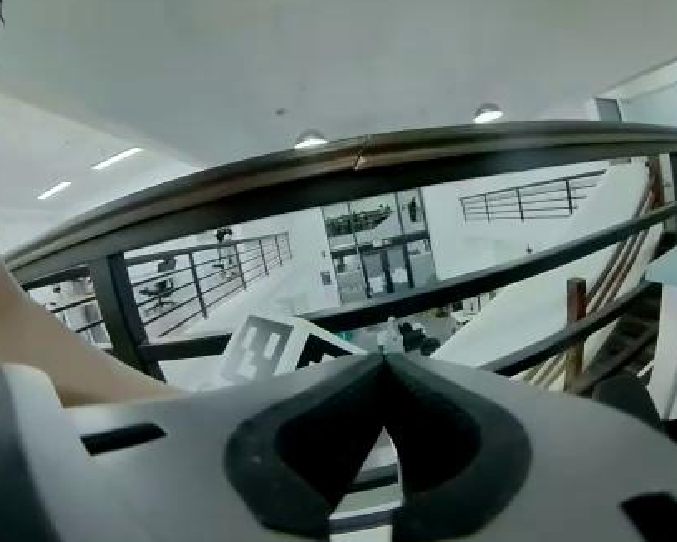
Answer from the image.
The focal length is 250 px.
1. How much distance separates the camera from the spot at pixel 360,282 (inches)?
Roughly 296.9 inches.
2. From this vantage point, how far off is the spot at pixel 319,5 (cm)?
Somewhere near 193.2 centimetres.
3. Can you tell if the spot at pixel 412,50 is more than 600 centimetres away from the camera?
No
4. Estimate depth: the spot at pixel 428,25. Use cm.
About 215.1 centimetres from the camera.
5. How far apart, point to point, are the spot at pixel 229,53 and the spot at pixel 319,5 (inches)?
The distance is about 51.5 inches.
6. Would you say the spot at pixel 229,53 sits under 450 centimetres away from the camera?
Yes
